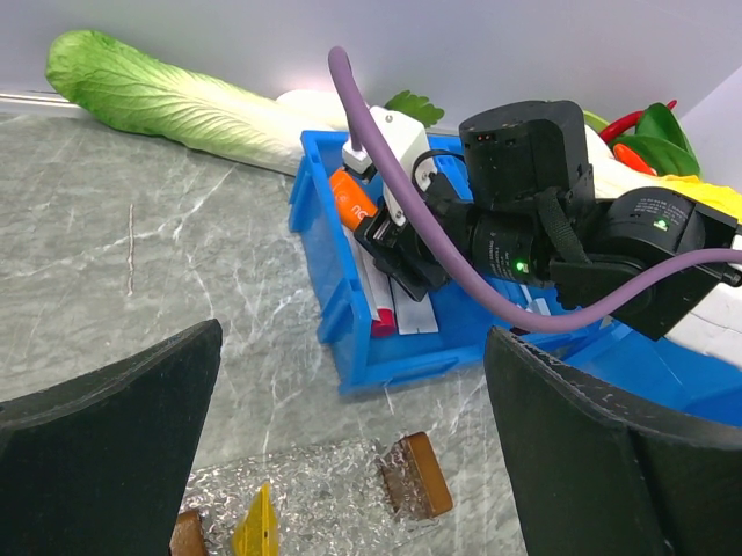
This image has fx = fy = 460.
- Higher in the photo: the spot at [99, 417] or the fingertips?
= the fingertips
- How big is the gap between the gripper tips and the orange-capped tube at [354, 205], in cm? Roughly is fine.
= 33
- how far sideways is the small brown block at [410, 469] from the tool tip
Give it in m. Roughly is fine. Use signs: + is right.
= 0.04
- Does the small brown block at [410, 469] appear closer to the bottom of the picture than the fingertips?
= yes
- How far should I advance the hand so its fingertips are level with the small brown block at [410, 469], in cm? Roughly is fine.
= 3
